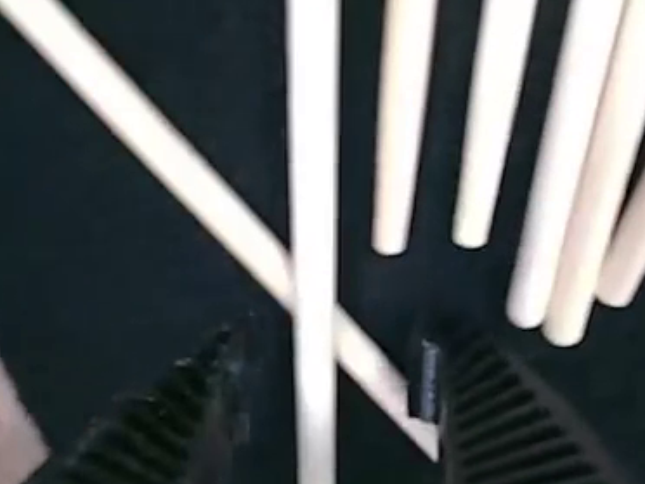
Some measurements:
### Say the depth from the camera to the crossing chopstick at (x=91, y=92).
The crossing chopstick at (x=91, y=92) sits about 104 mm away.

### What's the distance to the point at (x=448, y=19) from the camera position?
Estimated at 99 mm.

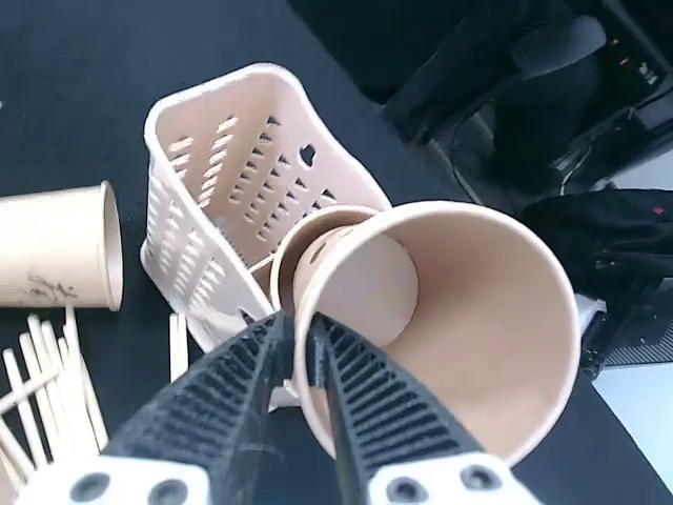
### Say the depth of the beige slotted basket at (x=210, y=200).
The beige slotted basket at (x=210, y=200) sits about 299 mm away.

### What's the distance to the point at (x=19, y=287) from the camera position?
Estimated at 247 mm.

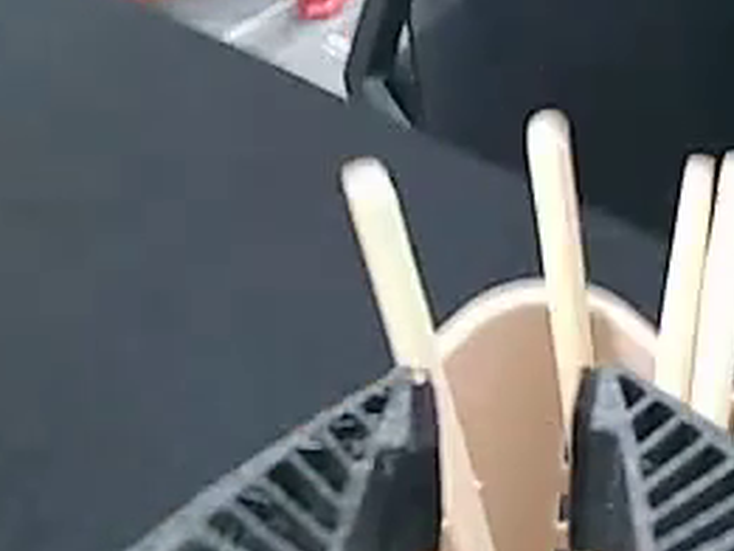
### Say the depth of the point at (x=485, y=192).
The point at (x=485, y=192) sits about 408 mm away.

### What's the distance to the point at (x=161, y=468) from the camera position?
Estimated at 346 mm.

